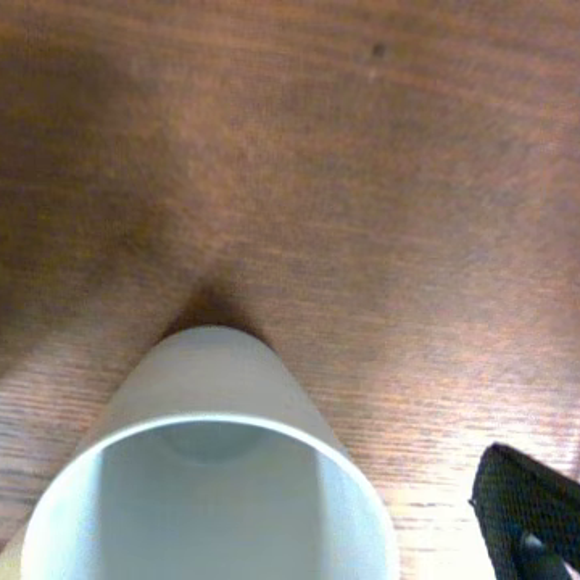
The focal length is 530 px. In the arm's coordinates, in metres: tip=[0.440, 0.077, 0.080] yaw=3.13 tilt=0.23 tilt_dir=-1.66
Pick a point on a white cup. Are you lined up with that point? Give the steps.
White cup: pixel (210, 488)
Where the gripper would land: (224, 351)
Offset right in the picture ≈ -0.004 m
Offset up in the picture ≈ -0.048 m
Picture right, in the arm's axes = (cos(yaw), sin(yaw)) = (cos(3.13), sin(3.13)) = (-1.000, 0.012)
Picture up, in the arm's axes = (-sin(yaw), cos(yaw)) = (-0.012, -1.000)
Move = offset right · picture right + offset up · picture up = -0.004 · (-1.000, 0.012) + (-0.048) · (-0.012, -1.000) = (0.005, 0.048) m
New position = tip + move = (0.440, 0.077) + (0.005, 0.048) = (0.445, 0.125) m
Distance to move = √(0.005² + 0.048²) = 0.048 m
Lined up (within 0.02 m)? 0.048 ≥ 0.02, so no
